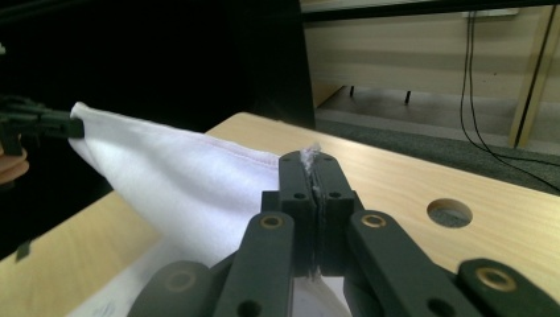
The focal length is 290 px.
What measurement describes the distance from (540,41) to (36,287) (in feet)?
5.131

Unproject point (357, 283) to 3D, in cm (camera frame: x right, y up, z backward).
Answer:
(1.9, -3.1, -7.1)

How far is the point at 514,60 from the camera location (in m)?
1.101

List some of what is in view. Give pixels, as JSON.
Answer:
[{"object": "raised cloth", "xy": [178, 178]}]

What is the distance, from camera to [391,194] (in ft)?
1.330

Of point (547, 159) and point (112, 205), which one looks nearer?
point (112, 205)

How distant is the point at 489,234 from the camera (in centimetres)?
32.2

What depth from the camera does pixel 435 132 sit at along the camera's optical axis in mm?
1496

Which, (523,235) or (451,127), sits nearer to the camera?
(523,235)

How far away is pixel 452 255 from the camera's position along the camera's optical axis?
1.028ft

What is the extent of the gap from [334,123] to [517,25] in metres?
0.981

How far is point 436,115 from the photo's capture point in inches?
63.46

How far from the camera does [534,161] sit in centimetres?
118.1

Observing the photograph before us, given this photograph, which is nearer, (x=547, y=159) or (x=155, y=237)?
(x=155, y=237)

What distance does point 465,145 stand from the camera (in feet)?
4.458

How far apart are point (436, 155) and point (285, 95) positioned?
78.5 centimetres

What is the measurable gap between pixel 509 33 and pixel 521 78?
0.619 ft

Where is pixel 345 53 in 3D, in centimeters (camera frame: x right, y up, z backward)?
(35.9, 57.0, -156.0)
